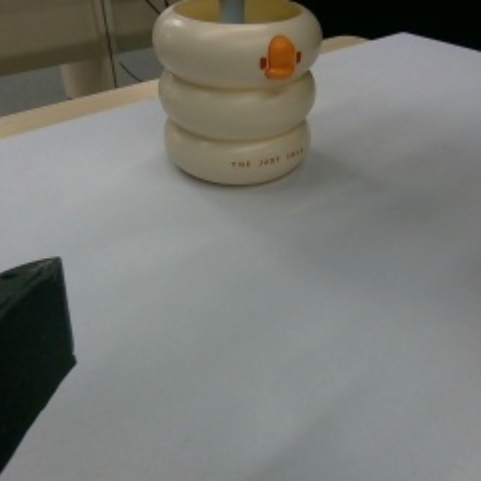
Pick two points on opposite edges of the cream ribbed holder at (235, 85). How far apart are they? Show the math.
Physical size ≈ 9.7 cm
Edge pixels: (159, 92), (313, 92)
Apparent size = 313 − 159 = 154 px
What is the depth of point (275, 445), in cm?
16.0
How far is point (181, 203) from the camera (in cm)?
27.8
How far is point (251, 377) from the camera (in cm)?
18.3
